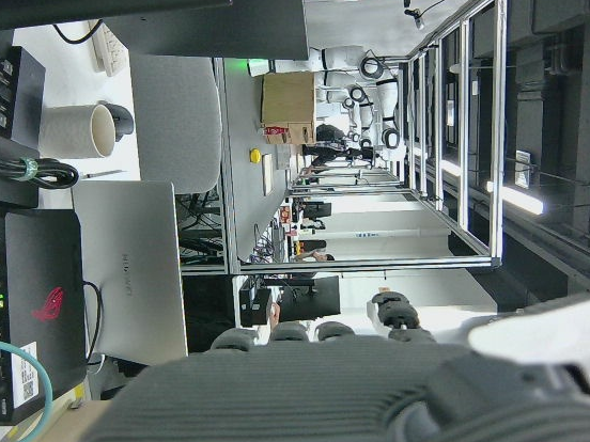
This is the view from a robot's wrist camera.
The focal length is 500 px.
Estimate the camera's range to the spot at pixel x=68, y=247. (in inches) 30.5 inches
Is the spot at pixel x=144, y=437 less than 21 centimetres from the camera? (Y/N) Y
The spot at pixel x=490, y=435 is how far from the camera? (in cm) 6.9 centimetres
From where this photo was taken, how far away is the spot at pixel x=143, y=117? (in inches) 46.7 inches
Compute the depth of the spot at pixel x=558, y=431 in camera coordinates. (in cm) 6.8 centimetres
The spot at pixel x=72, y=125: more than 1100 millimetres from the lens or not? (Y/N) N
